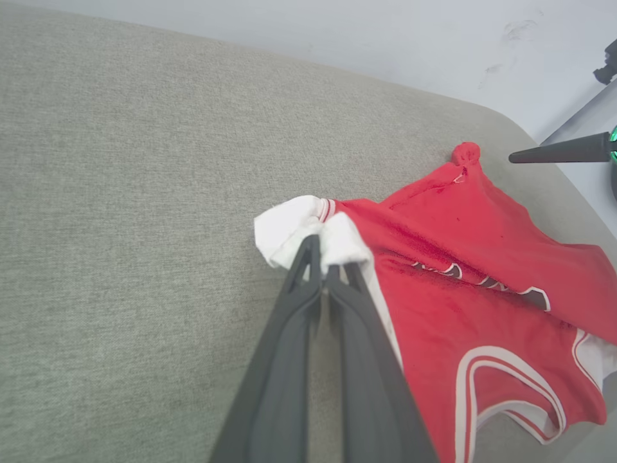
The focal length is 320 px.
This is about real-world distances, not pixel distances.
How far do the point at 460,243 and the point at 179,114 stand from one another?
25.8 cm

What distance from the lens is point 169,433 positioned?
157 millimetres

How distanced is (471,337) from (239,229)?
0.197 metres

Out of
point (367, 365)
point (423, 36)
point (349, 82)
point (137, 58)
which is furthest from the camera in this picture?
point (423, 36)

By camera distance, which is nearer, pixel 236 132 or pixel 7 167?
pixel 7 167

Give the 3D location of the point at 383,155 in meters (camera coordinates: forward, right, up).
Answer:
(0.329, 0.080, 0.082)

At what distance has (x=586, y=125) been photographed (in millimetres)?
952

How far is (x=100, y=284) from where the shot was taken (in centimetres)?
17.7

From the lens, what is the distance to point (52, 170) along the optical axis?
20.1 centimetres

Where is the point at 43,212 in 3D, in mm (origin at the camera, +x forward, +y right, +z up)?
(186, -151, 11)

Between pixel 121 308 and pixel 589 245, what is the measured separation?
1.504 ft

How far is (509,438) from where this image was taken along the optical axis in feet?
0.734

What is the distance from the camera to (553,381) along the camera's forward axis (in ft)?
0.811

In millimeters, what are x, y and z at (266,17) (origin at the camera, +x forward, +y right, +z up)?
(523, -72, 364)

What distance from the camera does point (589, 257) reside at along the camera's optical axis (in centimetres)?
31.8

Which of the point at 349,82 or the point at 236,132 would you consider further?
the point at 349,82

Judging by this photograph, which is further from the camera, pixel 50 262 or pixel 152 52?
pixel 152 52

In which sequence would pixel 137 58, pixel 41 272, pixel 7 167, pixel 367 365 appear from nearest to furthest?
pixel 367 365, pixel 41 272, pixel 7 167, pixel 137 58

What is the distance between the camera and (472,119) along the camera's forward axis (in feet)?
1.594

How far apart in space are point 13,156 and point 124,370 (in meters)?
0.150

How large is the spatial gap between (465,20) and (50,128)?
0.736 m

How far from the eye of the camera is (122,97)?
255 mm

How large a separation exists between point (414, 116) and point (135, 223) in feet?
1.190
